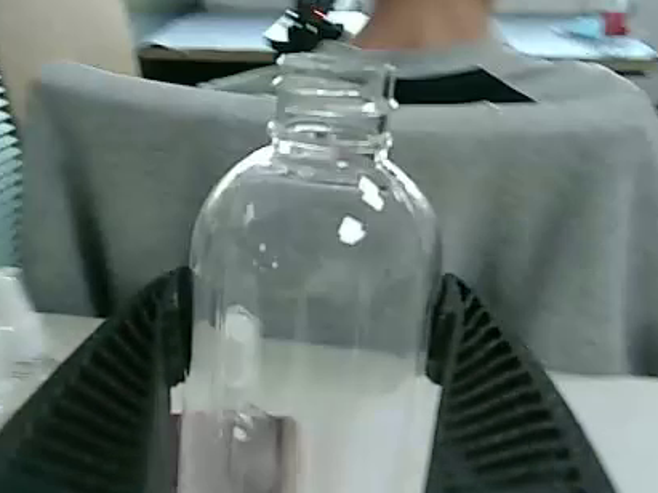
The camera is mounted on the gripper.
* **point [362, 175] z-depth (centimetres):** 12.7
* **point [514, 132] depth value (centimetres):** 45.8
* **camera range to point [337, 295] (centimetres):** 12.7
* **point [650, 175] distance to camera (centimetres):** 46.4
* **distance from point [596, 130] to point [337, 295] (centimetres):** 37.5
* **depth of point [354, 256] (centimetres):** 12.5
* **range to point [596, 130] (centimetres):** 45.3
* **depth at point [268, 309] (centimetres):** 12.9
